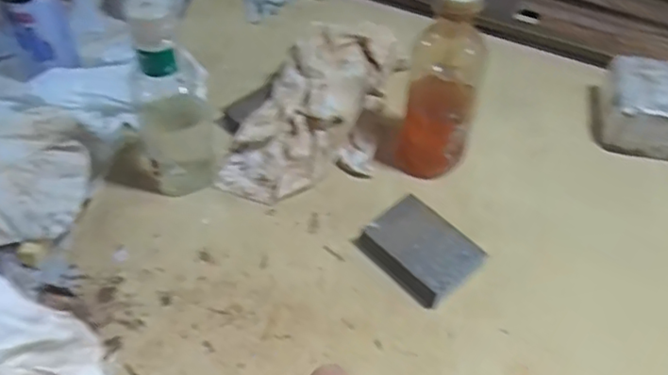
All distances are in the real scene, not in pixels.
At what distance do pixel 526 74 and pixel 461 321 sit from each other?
35.6 cm

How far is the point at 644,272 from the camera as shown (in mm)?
580

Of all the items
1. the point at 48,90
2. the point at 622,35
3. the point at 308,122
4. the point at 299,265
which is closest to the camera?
the point at 299,265

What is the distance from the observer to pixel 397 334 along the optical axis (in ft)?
1.719

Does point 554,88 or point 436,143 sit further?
point 554,88

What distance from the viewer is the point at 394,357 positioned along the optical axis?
1.676 feet

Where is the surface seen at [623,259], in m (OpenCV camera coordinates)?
(0.280, 0.070, 0.588)

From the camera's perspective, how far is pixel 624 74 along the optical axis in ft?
2.216

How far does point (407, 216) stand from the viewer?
0.577 metres

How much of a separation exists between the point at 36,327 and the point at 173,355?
0.278 m

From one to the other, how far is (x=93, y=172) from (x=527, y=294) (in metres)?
0.439

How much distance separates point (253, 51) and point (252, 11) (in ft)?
0.212

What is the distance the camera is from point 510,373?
1.673 ft

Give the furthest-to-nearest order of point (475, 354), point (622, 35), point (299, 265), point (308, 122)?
point (622, 35)
point (308, 122)
point (299, 265)
point (475, 354)

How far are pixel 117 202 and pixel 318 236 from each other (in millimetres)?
204

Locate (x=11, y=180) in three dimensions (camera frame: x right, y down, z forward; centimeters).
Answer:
(-30.9, -0.7, 58.3)

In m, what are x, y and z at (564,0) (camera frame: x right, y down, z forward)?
(0.315, -0.256, 0.831)

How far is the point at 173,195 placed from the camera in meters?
0.616

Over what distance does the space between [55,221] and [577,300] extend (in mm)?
484

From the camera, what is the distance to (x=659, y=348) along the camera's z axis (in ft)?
1.735

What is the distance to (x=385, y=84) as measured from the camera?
70.5cm

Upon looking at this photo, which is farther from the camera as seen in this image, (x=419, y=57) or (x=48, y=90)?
(x=48, y=90)

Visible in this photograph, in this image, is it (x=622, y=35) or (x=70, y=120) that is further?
(x=622, y=35)
